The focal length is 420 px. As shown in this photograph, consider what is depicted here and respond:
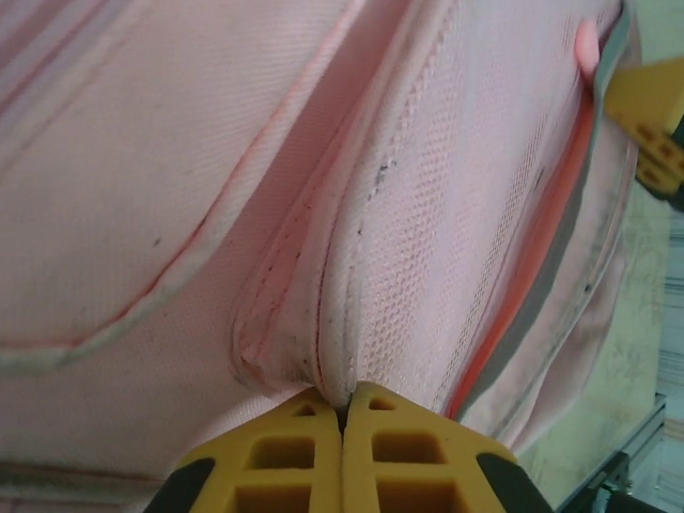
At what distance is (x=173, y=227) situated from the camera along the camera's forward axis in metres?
0.10

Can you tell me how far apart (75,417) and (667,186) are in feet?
0.86

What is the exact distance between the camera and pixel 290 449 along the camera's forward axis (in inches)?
2.85

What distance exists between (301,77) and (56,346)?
0.283 ft

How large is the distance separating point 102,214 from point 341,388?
0.06 meters

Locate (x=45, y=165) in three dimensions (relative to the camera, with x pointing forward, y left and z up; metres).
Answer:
(0.080, 0.057, 0.017)

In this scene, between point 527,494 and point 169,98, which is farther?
point 169,98

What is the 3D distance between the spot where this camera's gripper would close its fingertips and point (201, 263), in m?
0.05

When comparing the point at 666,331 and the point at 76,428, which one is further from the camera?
the point at 666,331

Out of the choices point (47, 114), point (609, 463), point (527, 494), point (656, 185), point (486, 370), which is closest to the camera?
point (527, 494)

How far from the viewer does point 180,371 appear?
10.3 centimetres

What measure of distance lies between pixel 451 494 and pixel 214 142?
8.6cm

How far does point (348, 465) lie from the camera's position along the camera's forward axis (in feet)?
0.20

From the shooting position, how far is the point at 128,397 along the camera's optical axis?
9.7cm

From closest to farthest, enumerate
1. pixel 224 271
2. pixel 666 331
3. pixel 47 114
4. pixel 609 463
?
pixel 47 114 → pixel 224 271 → pixel 609 463 → pixel 666 331

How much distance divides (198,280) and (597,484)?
0.53m

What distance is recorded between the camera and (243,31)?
99 mm

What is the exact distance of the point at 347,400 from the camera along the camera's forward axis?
0.08 metres

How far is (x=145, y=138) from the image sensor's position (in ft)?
0.30

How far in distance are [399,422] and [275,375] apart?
0.04 meters

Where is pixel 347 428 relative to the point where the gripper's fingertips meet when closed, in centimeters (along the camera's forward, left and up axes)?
(-2.2, -0.1, 0.4)

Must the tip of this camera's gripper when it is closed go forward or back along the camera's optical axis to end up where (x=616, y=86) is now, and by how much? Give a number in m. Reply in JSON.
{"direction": "forward", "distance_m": 0.095}

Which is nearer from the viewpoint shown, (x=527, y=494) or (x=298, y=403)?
(x=527, y=494)

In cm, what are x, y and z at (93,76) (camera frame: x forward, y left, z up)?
(8.3, 4.9, 3.6)

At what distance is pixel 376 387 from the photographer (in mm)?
90

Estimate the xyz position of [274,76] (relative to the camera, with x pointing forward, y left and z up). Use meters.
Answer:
(0.106, 0.016, 0.045)

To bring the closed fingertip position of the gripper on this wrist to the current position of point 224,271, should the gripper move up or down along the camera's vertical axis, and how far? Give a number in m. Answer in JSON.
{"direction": "up", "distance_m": 0.030}
